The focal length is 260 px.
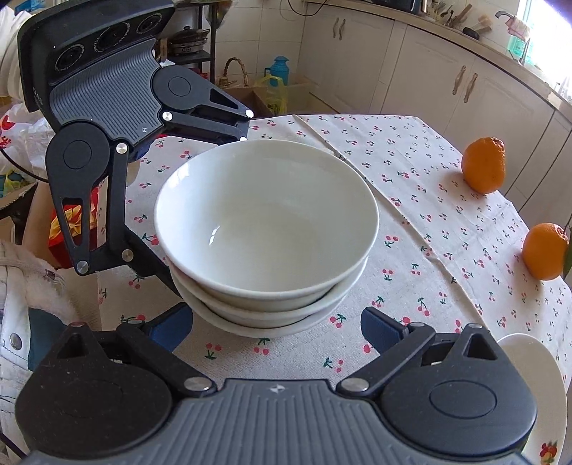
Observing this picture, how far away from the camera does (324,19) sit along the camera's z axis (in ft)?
3.906

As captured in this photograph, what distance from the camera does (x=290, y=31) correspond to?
1.379m

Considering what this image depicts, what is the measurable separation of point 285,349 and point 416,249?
166mm

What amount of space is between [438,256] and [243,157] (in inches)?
8.55

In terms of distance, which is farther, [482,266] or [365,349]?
[482,266]

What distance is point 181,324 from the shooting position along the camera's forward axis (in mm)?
113

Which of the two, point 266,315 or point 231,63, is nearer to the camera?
point 266,315

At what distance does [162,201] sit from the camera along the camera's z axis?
0.115m

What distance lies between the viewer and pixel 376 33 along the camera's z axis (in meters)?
0.952

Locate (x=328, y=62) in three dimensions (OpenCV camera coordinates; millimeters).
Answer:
(322, -1143, 1360)

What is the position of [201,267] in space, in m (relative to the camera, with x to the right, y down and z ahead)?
(-0.037, 0.011, 0.129)

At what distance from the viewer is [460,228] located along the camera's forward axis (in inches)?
10.83

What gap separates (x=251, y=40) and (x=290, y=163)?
5.829 ft

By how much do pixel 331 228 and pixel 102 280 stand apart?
0.181 meters

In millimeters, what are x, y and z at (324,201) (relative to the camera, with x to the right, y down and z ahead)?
(27, -25, 149)

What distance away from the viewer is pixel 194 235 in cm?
13.2

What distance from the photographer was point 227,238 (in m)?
0.150

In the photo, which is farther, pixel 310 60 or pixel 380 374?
pixel 310 60

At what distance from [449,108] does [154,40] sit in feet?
3.767

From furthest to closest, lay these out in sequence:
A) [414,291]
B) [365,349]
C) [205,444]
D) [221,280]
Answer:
[414,291], [365,349], [221,280], [205,444]

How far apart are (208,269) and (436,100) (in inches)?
47.53

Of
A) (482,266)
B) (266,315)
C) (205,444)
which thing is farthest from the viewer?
(482,266)

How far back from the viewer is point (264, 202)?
0.520 feet
